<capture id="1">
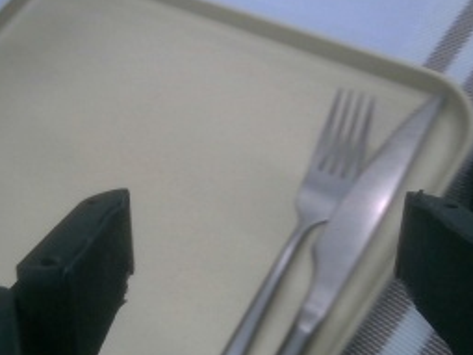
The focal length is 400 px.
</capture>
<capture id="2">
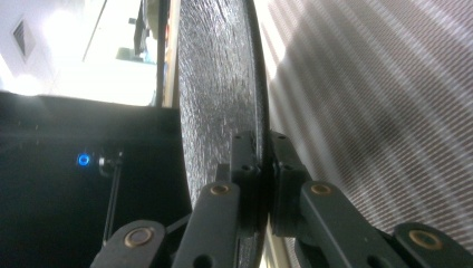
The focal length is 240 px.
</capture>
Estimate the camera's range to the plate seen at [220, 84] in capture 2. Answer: ~17.0 cm.
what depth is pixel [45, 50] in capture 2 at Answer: ~246.0 cm.
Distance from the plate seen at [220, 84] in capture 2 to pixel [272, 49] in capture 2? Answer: ~14.9 cm.
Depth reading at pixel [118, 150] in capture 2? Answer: ~120.3 cm.
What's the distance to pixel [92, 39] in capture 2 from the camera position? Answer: ~290.6 cm.
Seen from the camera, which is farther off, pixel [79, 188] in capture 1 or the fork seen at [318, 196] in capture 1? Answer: Pixel [79, 188] in capture 1.
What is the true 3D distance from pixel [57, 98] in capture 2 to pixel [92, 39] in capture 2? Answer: ~211.0 cm.
